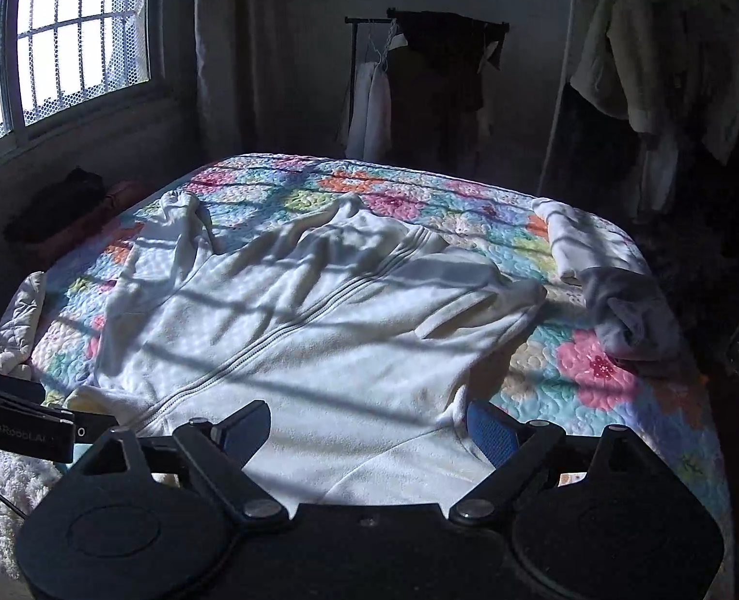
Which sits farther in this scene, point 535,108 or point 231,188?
point 535,108

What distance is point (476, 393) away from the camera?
43.7 cm

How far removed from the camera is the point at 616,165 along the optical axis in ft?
3.435

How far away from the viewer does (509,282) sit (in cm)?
58.6

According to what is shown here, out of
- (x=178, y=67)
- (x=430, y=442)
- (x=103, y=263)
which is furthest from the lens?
(x=178, y=67)

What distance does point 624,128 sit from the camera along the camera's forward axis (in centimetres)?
94.6

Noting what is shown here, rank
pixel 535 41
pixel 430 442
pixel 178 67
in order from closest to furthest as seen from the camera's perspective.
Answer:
pixel 430 442 → pixel 535 41 → pixel 178 67

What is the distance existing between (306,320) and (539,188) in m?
1.201

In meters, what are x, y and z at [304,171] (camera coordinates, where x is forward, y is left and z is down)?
(1.022, 0.194, -0.389)

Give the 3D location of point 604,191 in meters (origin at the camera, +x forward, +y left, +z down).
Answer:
(1.117, -0.890, -0.429)

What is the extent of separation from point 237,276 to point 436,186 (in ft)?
2.078

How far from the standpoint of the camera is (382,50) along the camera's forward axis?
3.745 feet

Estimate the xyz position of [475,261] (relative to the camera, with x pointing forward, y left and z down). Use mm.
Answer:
(620, -189, -71)

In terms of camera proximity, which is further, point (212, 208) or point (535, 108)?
point (535, 108)

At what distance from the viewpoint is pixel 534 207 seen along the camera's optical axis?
0.899 m

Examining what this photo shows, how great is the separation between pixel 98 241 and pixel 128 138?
25.14 inches

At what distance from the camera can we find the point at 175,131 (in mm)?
1237

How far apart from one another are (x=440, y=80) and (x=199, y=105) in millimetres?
959

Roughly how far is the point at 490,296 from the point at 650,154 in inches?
43.66

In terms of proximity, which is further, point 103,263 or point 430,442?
point 103,263

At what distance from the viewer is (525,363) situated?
0.481 metres

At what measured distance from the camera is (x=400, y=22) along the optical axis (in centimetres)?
101.3

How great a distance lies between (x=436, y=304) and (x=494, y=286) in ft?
0.390
